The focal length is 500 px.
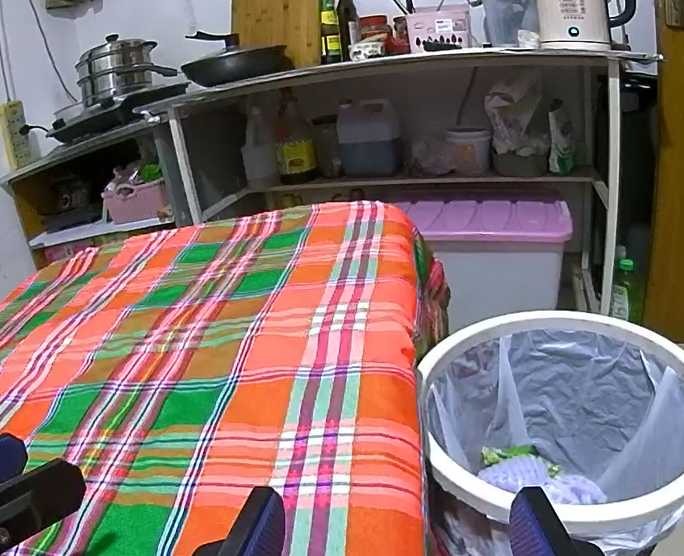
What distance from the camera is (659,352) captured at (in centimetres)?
35.9

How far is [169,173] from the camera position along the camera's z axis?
1212 mm

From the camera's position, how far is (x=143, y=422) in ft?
0.999

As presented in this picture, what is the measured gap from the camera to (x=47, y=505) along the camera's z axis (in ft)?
0.413

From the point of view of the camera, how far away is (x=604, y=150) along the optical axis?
3.721 feet

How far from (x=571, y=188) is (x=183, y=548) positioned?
1.374m

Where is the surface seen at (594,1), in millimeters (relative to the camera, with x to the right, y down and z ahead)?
(456, -565, 764)

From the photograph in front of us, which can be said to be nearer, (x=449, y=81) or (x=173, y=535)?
(x=173, y=535)

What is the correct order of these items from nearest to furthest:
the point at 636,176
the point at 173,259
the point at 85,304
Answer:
1. the point at 85,304
2. the point at 173,259
3. the point at 636,176

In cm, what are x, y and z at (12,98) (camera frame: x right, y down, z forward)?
(-111.9, -66.8, 134.2)

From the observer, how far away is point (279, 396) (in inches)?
12.02

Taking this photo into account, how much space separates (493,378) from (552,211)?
0.838 m

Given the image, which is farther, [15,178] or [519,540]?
[15,178]

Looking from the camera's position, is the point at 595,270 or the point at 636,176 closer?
the point at 636,176

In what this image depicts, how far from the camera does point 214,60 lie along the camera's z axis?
46.48 inches

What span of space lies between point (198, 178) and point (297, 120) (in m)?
0.330

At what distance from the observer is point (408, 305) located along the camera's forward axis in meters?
0.406

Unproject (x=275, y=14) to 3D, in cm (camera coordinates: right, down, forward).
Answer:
(-21.4, -80.4, 134.2)

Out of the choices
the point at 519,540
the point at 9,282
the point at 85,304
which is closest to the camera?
the point at 519,540

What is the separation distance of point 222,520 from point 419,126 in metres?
1.366

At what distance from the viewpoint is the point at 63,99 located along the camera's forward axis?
1588 mm

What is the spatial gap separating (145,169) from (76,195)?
40.4 cm

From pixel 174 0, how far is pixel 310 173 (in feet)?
2.786
